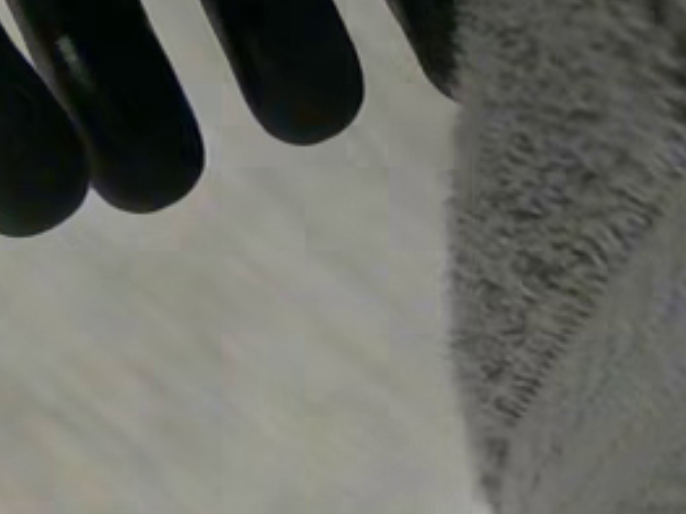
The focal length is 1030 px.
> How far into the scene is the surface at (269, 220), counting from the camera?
Roughly 62.8 cm
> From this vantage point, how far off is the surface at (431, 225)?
Roughly 65.5 cm
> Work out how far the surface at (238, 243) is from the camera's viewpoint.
Roughly 62.1 cm
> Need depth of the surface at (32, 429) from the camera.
Roughly 57.4 cm
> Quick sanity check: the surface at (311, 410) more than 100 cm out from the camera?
No
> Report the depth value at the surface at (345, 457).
Roughly 61.9 cm
